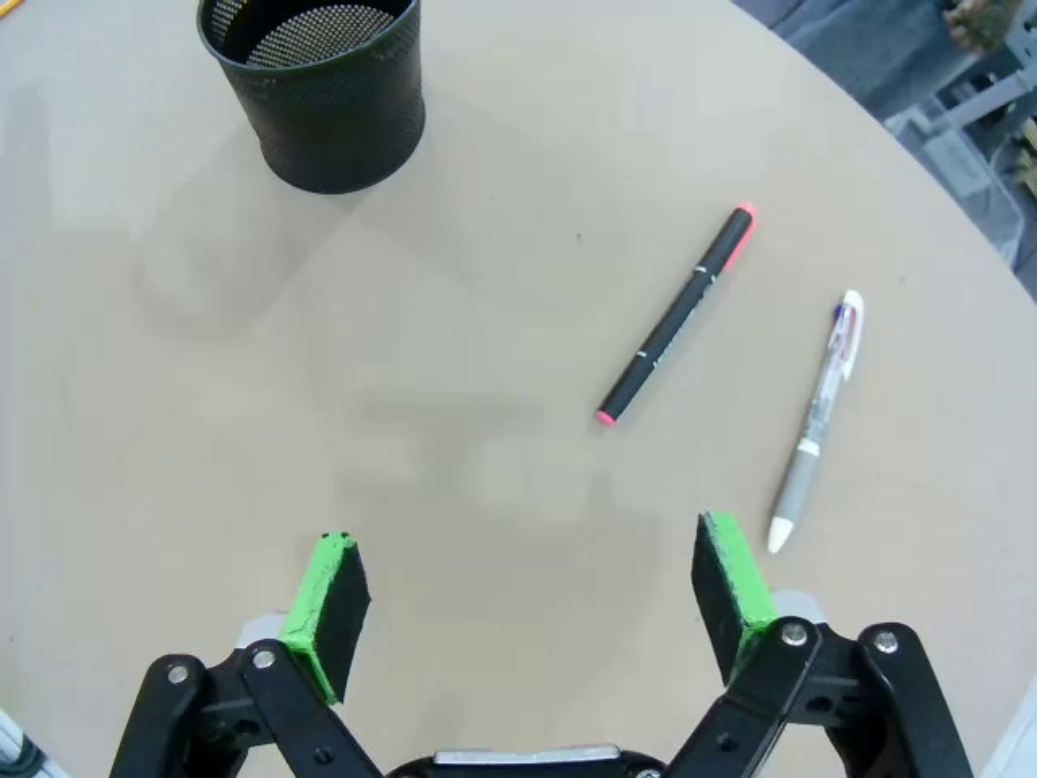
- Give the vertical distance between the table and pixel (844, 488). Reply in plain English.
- Its height is 0.0 centimeters.
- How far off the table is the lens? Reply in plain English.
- The camera is at 24.8 centimeters.
